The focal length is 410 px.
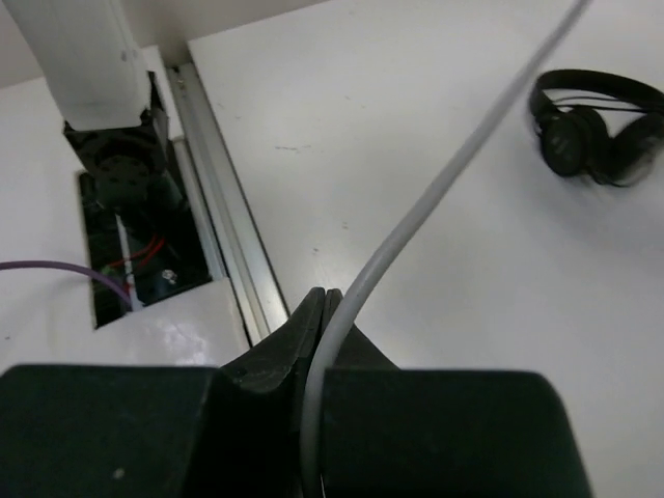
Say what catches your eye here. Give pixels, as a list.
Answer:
- cable (434, 189)

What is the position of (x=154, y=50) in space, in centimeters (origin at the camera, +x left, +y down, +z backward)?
(26.2, -27.4, -56.4)

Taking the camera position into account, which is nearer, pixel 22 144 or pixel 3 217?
pixel 3 217

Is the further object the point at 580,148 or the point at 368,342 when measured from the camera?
the point at 580,148

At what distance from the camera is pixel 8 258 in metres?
0.411

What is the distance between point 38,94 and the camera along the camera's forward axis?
53.4 cm

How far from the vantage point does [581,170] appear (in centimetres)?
40.7

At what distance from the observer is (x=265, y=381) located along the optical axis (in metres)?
0.068

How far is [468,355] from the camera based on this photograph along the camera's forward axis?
1.129 feet

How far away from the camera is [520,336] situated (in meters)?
0.350

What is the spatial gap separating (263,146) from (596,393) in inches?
16.03

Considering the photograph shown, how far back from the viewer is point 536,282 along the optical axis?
375mm

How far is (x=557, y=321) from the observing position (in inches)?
13.98

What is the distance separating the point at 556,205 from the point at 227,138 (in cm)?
37.3

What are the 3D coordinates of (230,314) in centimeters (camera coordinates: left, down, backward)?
(10.0, 6.2, -36.7)

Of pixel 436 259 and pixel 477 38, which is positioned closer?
pixel 436 259

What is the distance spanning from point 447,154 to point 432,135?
0.106 feet

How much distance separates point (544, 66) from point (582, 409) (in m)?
0.421
